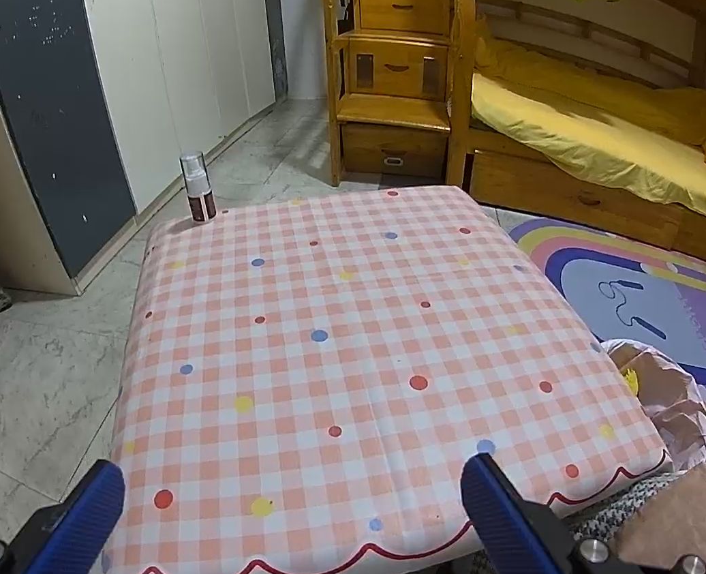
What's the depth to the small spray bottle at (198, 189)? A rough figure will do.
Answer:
around 20 inches
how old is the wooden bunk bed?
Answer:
can't tell from the photo
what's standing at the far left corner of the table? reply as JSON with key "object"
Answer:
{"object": "small pump bottle with a clear cap"}
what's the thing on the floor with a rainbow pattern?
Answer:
a floor mat or rug
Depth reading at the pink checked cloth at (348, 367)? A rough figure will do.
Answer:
around 13 inches
